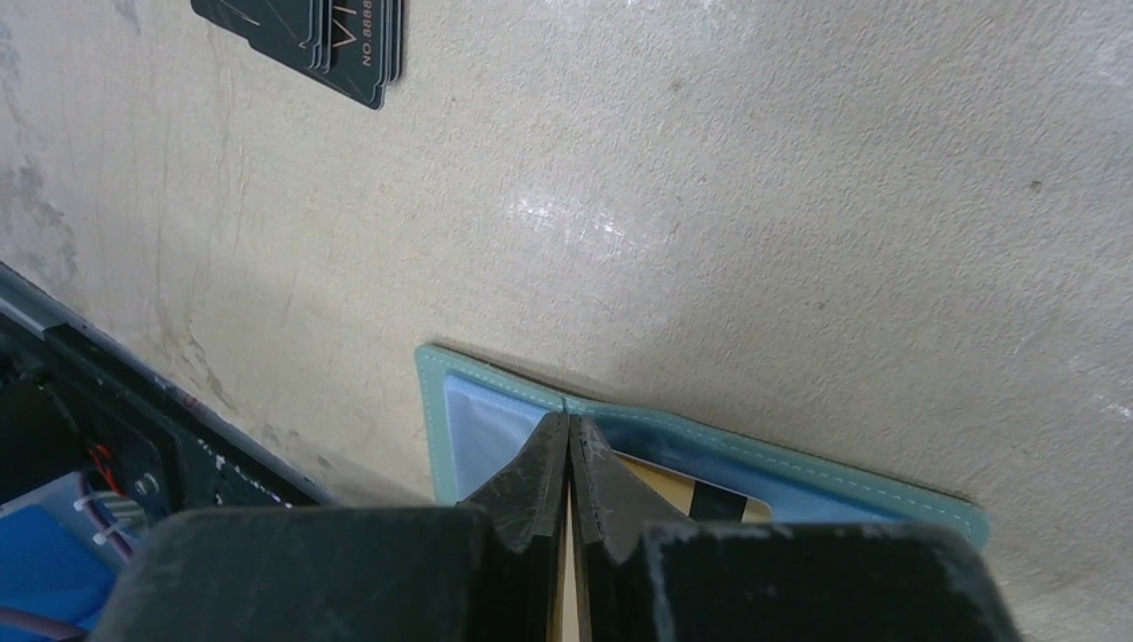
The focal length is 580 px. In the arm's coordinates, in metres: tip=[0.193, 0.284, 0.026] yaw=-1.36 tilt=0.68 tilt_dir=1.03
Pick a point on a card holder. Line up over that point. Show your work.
Card holder: at (855, 488)
Going straight down, the gripper lands at: (604, 400)
Offset right in the picture: about 0.067 m
Offset up in the picture: about -0.004 m
Picture right, in the arm's axes = (cos(yaw), sin(yaw)) = (cos(-1.36), sin(-1.36)) = (0.209, -0.978)
Picture up, in the arm's axes = (-sin(yaw), cos(yaw)) = (0.978, 0.209)
Move = offset right * picture right + offset up * picture up = 0.067 * (0.209, -0.978) + (-0.004) * (0.978, 0.209) = (0.010, -0.066) m
Goal = tip + move = (0.193, 0.284) + (0.010, -0.066) = (0.203, 0.218) m
Distance to move = sqrt(0.010^2 + (-0.066)^2) = 0.067 m
Lined up before the move (within 0.02 m)? 0.067 >= 0.02, so no
